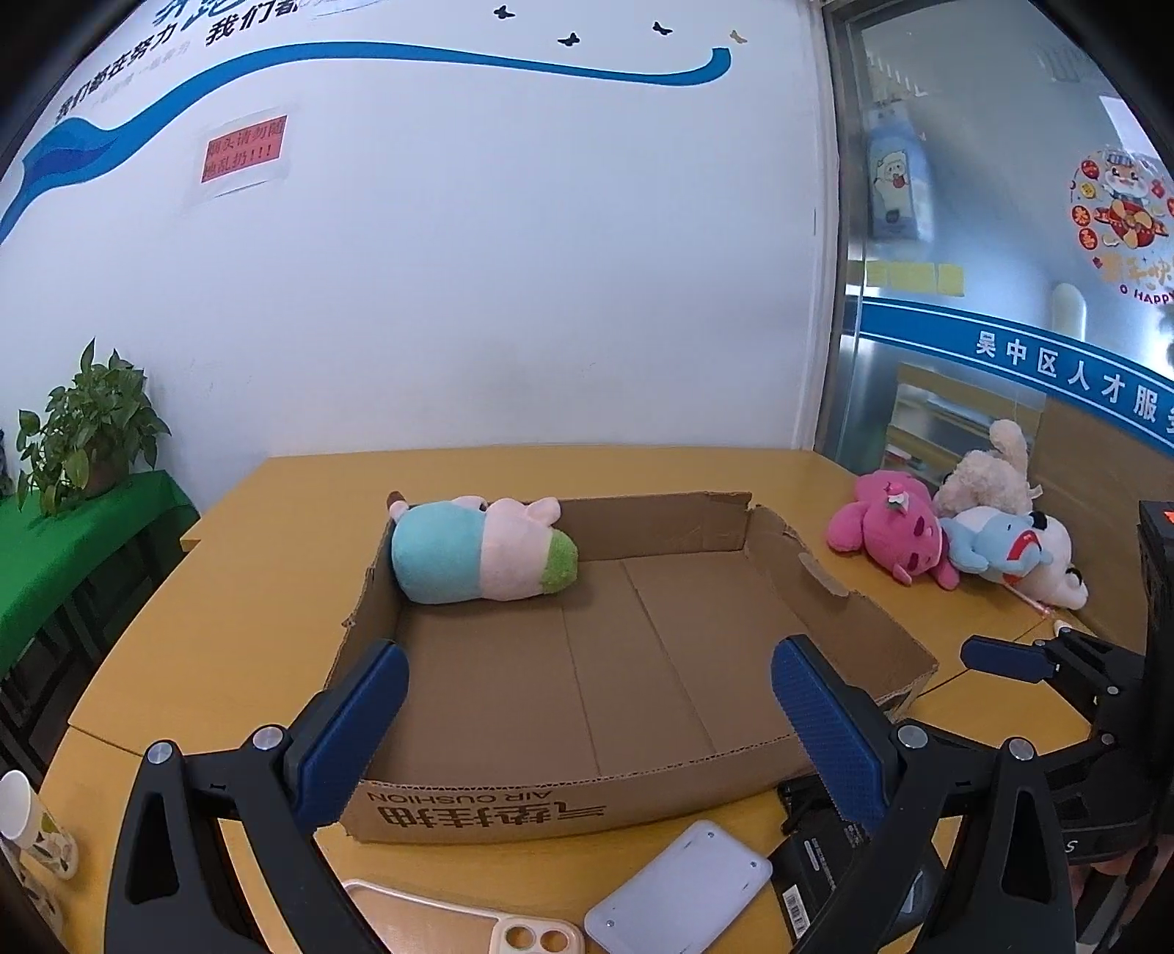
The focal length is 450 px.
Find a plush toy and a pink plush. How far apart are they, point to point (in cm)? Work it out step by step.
Plush toy: pixel (454, 551), depth ≈ 40.9 cm
Pink plush: pixel (890, 521), depth ≈ 52.7 cm
Difference in the image plane ≈ 54.8 cm
Depth difference = 52.7 - 40.9 = 11.8 cm
Straight-line distance = sqrt(difference in the image plane^2 + depth difference^2) = sqrt(54.8^2 + 11.8^2) = 56.1 cm
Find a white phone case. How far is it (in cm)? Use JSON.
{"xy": [719, 886], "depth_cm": 18.4}
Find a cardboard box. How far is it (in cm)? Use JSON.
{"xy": [617, 700], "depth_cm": 34.8}
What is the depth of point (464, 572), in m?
0.413
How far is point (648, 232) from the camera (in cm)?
83.2
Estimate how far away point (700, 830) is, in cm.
22.2
